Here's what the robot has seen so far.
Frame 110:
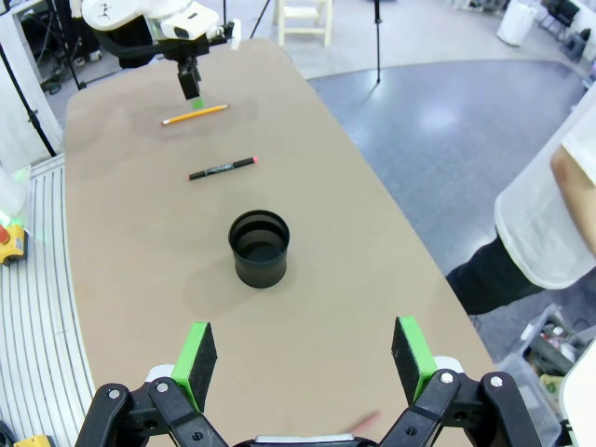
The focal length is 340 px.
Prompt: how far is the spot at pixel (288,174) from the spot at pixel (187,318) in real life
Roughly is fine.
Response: Around 32 centimeters.

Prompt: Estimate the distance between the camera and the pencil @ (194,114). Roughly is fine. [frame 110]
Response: Around 69 centimeters.

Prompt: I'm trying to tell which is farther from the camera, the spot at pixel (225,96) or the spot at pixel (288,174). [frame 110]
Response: The spot at pixel (225,96).

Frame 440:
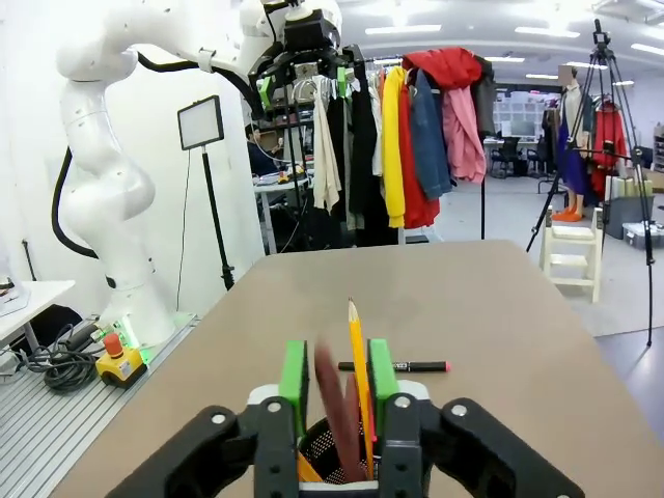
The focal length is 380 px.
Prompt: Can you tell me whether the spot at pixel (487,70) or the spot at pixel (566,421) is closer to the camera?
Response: The spot at pixel (566,421).

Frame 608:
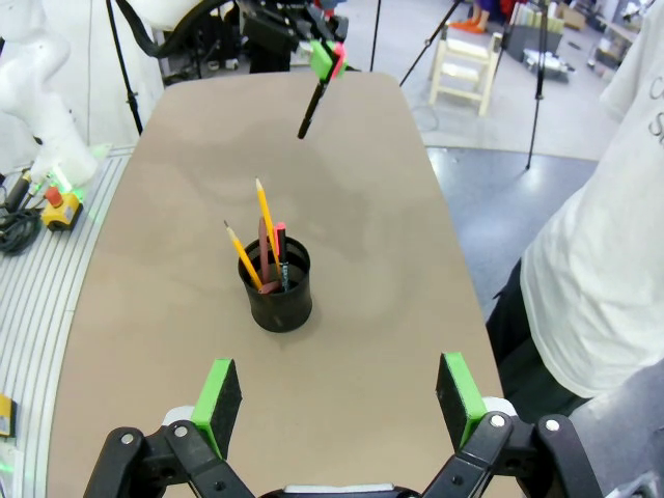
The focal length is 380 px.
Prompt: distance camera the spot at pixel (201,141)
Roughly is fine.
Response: Around 71 centimeters.

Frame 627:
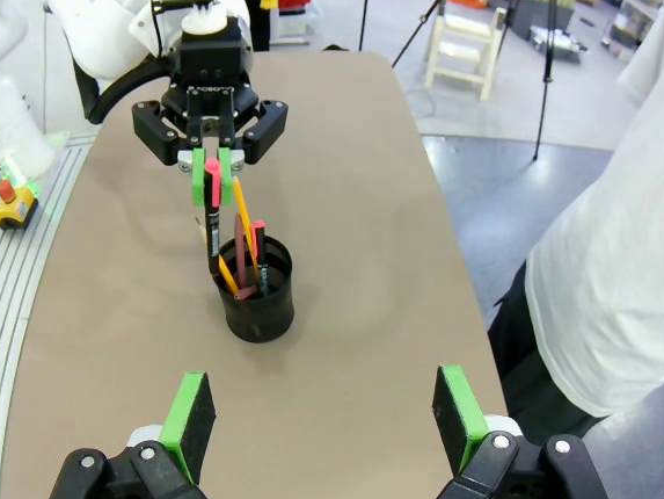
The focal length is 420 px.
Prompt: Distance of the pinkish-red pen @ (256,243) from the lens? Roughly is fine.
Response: Around 43 centimeters.

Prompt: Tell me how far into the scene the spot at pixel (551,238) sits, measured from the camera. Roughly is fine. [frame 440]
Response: Around 225 centimeters.

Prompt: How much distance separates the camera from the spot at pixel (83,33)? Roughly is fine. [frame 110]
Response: Around 203 centimeters.

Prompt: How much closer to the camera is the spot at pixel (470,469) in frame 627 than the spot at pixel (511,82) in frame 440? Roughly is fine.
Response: 493 centimeters.

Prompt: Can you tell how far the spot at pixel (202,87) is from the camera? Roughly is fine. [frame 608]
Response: Around 85 centimeters.

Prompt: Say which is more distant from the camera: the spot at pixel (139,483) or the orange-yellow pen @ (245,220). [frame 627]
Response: The orange-yellow pen @ (245,220).

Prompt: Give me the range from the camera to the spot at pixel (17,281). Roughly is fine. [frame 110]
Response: Around 60 centimeters.

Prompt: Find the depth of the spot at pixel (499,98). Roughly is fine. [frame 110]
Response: Around 249 centimeters.

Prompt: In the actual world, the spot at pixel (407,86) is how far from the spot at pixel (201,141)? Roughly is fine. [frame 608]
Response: Around 246 centimeters.

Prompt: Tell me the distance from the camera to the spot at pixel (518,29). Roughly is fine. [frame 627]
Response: Around 343 centimeters.

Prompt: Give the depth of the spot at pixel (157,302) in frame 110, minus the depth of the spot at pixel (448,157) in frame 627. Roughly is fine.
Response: -170 centimeters.

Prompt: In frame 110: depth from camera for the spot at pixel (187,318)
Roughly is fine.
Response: Around 49 centimeters.

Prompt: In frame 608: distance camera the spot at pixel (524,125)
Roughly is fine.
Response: Around 252 centimeters.

